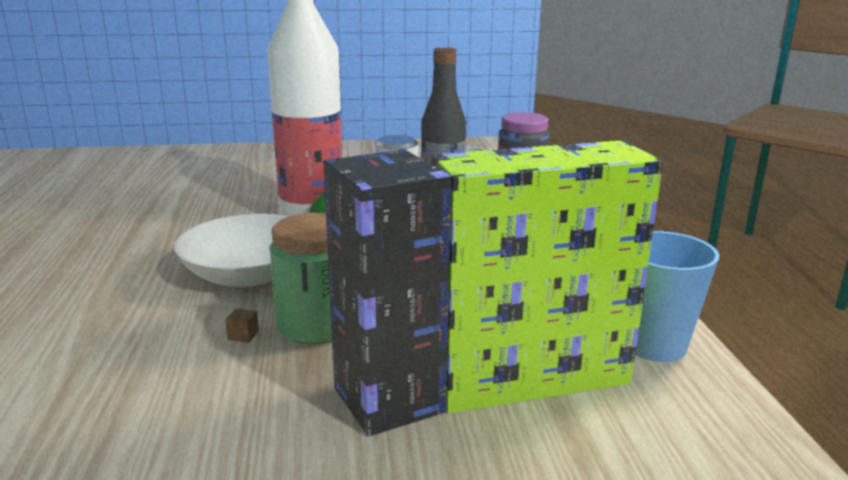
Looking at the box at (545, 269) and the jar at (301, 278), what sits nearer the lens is the box.
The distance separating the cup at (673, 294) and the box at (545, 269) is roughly 0.14 m.
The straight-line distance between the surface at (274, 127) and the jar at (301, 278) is 0.32 m.
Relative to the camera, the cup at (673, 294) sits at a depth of 0.65 m.
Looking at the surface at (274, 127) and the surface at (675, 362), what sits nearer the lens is the surface at (675, 362).
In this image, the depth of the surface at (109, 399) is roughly 0.63 m.
